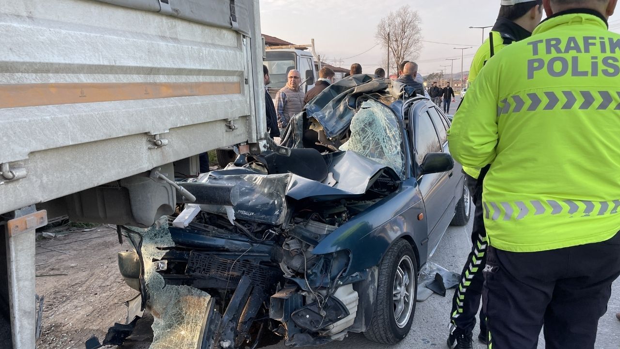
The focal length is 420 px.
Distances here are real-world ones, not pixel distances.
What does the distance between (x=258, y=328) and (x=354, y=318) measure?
634 millimetres

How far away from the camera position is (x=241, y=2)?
257 centimetres

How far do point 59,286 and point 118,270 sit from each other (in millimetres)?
565

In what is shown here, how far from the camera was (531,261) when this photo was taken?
1.73m

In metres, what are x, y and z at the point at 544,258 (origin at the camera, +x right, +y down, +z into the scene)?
(0.96, 0.35, 1.71)

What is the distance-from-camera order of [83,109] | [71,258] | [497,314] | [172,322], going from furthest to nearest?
[71,258] > [172,322] > [497,314] > [83,109]

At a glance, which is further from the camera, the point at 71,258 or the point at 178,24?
the point at 71,258

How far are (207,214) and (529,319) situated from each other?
207 cm

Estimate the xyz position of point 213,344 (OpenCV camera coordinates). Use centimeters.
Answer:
(-55, 97, 239)

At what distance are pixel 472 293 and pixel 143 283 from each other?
218 centimetres

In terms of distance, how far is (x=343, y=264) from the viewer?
2.61 m

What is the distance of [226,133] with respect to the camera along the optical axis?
2531mm

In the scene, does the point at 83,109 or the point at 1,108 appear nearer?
the point at 1,108

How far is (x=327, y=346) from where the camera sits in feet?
9.94

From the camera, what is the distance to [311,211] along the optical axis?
9.82 feet

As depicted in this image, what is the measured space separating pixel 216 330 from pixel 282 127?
5.50m

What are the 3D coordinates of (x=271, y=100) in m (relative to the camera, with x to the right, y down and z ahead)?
(-0.60, -1.15, 6.47)

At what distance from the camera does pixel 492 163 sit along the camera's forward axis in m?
1.92

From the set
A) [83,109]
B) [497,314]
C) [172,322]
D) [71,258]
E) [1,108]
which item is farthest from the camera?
[71,258]

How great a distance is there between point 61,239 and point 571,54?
5603mm

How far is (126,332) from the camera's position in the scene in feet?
9.56

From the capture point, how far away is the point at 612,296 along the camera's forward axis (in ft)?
11.6
